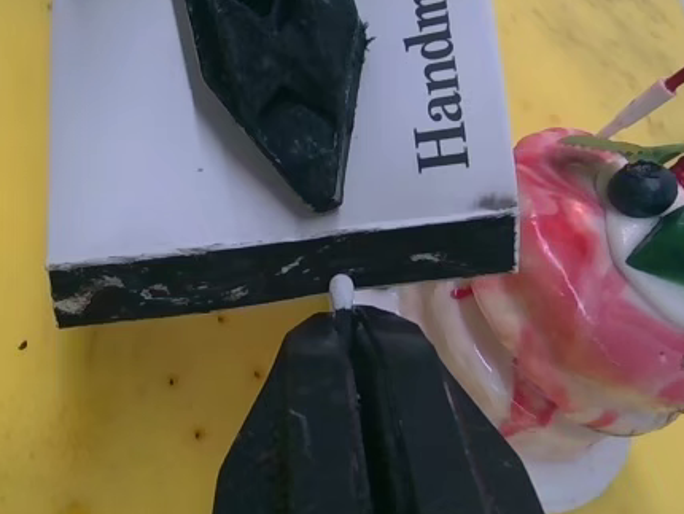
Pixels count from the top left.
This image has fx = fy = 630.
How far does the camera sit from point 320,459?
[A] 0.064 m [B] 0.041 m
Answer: A
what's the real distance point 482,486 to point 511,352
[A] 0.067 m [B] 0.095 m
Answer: B
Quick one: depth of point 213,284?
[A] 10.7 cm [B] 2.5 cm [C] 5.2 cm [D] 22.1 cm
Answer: A
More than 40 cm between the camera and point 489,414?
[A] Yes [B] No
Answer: B
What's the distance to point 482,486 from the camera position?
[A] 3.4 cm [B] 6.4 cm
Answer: B
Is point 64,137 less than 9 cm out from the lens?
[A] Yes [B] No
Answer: B
